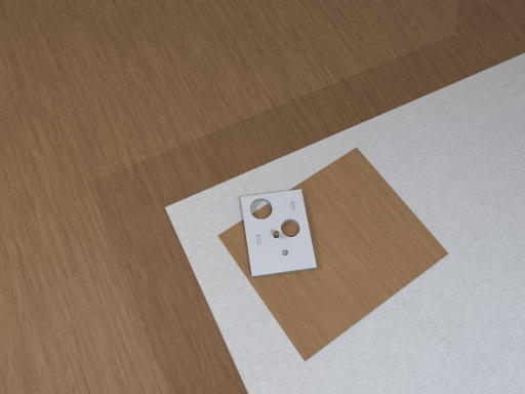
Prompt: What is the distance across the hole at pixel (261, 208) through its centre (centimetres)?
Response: 5.0 centimeters.

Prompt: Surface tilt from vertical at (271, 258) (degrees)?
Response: 90°.

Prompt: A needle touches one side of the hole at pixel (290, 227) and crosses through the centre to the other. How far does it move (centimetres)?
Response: 4.2 centimeters.

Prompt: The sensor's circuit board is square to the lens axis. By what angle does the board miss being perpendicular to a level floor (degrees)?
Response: 67°.

